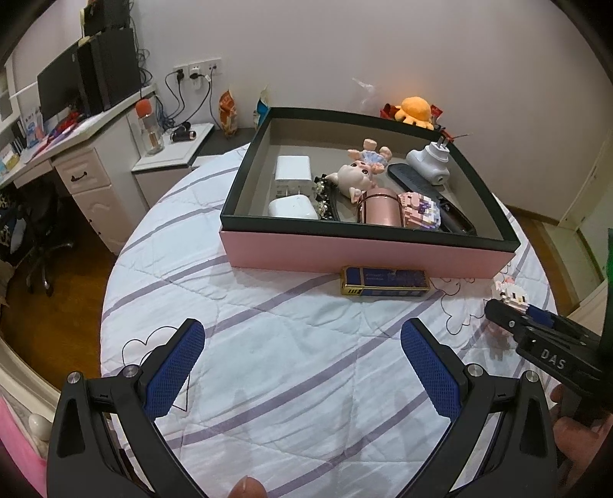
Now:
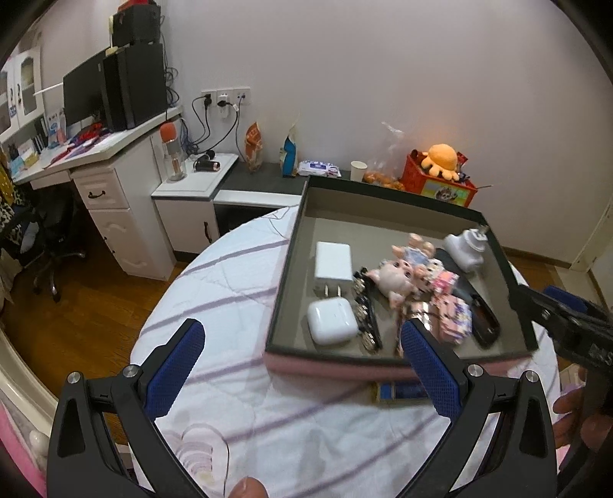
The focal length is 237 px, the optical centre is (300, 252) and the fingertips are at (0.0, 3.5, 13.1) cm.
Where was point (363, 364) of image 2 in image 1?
[325, 233]
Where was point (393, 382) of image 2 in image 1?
[361, 267]
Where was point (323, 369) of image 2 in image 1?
[284, 251]
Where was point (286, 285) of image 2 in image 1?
[246, 180]
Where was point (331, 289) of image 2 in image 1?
[292, 191]
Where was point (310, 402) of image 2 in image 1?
[274, 292]
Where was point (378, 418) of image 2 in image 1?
[350, 310]
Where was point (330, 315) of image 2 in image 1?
[290, 206]
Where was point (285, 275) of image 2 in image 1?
[245, 171]
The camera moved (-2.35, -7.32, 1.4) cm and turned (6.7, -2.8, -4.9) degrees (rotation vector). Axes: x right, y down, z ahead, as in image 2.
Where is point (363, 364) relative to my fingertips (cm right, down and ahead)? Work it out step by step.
Same point in image 1: (325, 233)
Lens distortion: too large to triangulate
Estimated depth ≈ 14.9 cm
Right of the camera ≈ 4.4 cm
Down from the camera ≈ 7.9 cm
Offset = (right, down, depth) − fingertips = (4.4, 7.9, 14.9) − (0.0, 3.5, 13.1) = (4.4, 4.4, 1.8) cm
Would the fingertips close on that exact spot? no
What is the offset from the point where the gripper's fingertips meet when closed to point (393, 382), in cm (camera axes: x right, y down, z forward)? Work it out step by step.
Same point in image 1: (361, 267)
Lens distortion: too large to triangulate
Estimated depth ≈ 17.2 cm
Right of the camera ≈ 8.1 cm
Down from the camera ≈ 11.3 cm
Offset = (right, down, depth) − fingertips = (8.1, 11.3, 17.2) − (0.0, 3.5, 13.1) = (8.1, 7.8, 4.1) cm
Would the fingertips close on that exact spot? no
